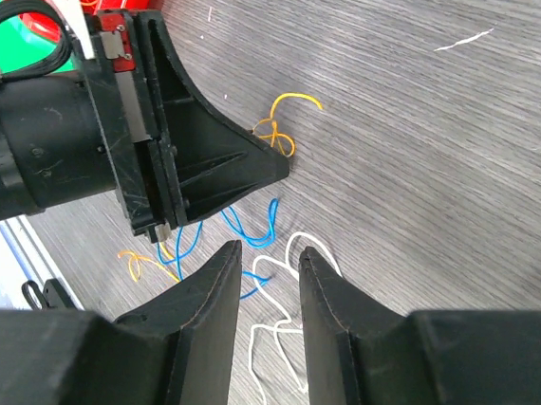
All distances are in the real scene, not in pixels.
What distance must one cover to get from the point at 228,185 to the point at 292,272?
74mm

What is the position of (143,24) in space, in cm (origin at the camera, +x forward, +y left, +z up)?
(14.5, 4.9, 6.9)

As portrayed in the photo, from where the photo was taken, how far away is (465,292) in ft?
0.594

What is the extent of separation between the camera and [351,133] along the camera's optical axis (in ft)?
0.708

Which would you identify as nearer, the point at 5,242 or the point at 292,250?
the point at 292,250

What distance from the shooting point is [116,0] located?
29.3 centimetres

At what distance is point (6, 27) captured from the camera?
1.278ft

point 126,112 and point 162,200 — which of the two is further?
point 162,200

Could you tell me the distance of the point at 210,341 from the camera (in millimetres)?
79

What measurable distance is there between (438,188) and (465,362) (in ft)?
0.565

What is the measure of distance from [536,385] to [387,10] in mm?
214

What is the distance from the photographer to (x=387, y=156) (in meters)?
0.204

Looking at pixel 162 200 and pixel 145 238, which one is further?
pixel 145 238

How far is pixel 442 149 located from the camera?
186 millimetres

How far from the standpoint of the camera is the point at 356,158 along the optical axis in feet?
0.704

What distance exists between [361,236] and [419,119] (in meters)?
0.072

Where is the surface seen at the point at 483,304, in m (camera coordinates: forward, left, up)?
(0.176, -0.103, -0.050)

